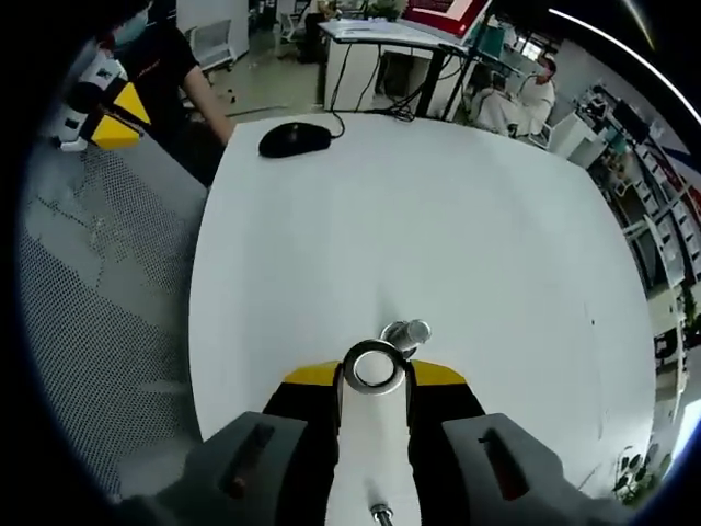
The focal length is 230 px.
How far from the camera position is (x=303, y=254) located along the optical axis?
9.56 inches

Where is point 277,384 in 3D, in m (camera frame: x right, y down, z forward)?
(-0.081, 0.113, 0.181)

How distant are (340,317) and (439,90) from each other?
218.3 cm

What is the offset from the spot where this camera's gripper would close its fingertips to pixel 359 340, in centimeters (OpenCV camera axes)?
(-1.7, 2.0, 8.3)

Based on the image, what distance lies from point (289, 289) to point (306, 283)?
18 millimetres

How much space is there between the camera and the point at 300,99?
6.218 ft

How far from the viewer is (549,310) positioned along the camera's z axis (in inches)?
10.04

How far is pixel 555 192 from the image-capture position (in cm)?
40.5

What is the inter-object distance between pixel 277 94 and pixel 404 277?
269.8cm

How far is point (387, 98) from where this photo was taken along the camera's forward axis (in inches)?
75.19

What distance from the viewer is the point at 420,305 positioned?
235 mm

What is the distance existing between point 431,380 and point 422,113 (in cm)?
80.1

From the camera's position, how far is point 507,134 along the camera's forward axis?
5.553 feet

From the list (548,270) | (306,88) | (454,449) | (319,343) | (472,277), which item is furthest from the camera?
(306,88)

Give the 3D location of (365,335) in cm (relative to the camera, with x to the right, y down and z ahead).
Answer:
(-0.1, 7.1, 21.4)

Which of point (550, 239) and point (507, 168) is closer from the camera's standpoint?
point (550, 239)

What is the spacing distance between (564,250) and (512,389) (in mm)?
291

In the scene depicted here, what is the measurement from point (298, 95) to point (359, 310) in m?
2.59

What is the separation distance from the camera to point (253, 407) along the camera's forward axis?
0.544ft

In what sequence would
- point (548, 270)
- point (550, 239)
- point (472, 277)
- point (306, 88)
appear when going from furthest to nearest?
point (306, 88), point (550, 239), point (548, 270), point (472, 277)

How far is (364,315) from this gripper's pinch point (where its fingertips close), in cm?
9.6

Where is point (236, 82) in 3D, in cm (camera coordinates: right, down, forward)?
(-181.4, -249.3, 211.2)

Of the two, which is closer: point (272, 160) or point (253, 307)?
point (253, 307)

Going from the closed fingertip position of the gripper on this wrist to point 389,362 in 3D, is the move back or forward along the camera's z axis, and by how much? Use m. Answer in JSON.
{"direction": "forward", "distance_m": 0.077}

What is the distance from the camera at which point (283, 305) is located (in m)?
0.21

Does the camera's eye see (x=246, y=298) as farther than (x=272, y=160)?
No

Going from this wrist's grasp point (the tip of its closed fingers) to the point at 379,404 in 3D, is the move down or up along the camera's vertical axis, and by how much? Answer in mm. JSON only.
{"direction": "down", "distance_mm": 78}
